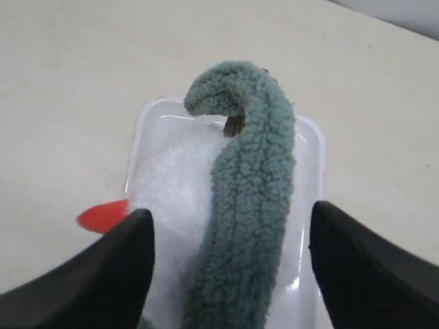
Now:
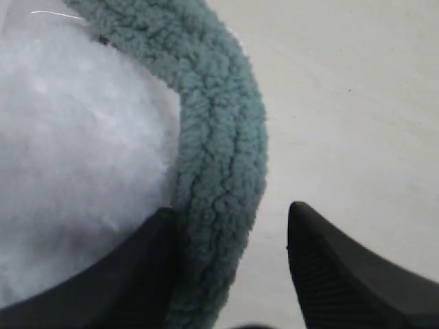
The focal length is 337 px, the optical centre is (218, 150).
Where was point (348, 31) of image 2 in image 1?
[424, 112]
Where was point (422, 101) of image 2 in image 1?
out of view
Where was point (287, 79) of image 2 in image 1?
[367, 157]
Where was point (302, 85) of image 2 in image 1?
[382, 161]
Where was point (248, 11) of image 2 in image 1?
[327, 102]
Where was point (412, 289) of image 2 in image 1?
on the gripper
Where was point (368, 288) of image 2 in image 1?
on the gripper
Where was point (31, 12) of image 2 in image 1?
[161, 116]
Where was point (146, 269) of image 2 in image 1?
on the gripper
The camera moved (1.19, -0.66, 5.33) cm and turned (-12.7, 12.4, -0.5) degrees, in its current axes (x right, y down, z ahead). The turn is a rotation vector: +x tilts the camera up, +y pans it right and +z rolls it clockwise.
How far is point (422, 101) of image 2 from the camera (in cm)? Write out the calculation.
Same point in image 1: out of view, so can't triangulate
Depth by eye: about 37.6 cm
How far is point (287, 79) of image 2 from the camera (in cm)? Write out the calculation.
Same point in image 1: (367, 157)
Lens distortion: small
Corrected for the turn = (367, 157) rotated by (12.7, -12.4, 0.5) degrees = (288, 84)
Disparity in y = 84 - 79 = 5 px, too small to triangulate
Depth by eye: about 32.7 cm
